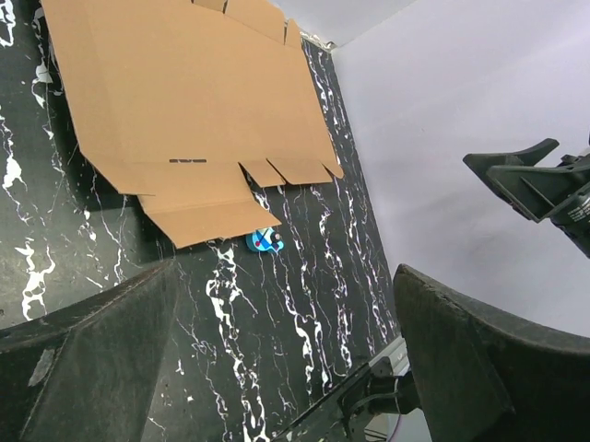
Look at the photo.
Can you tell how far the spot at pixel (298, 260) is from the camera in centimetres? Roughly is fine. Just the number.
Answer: 59
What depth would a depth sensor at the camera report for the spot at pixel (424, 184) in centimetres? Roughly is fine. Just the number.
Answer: 84
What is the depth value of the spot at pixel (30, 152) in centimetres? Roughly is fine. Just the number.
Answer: 32
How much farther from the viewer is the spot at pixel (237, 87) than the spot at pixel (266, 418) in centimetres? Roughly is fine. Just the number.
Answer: 13
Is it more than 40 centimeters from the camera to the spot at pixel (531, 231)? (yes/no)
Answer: Yes
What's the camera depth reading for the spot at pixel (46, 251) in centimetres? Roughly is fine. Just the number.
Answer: 31
